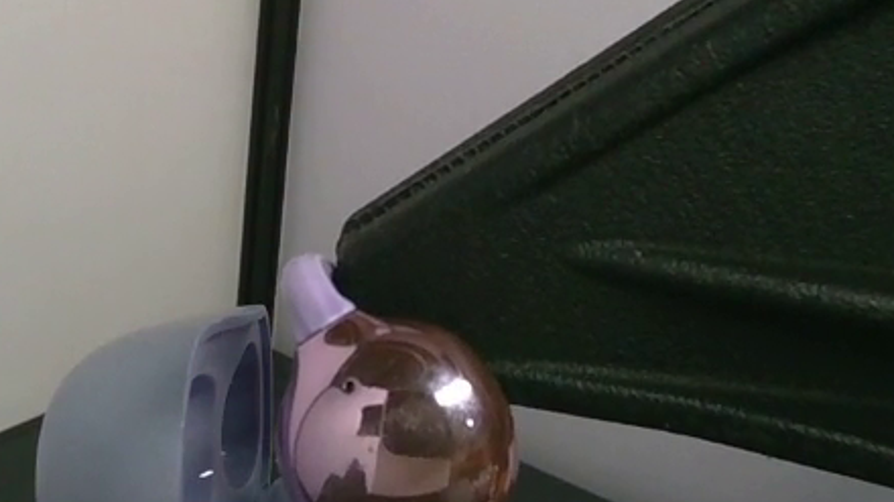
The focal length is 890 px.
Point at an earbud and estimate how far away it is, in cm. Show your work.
Location: (399, 425)
Edge pixels: (283, 412), (508, 412)
Size in pixels = 508 − 283 = 225 px
Actual size ≈ 1.8 cm
Distance = focal length × actual size / size in pixels = 890 × 1.8 / 225 = 7.1 cm
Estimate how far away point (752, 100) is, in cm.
6.7
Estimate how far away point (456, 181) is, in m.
0.076
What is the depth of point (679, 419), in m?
0.071
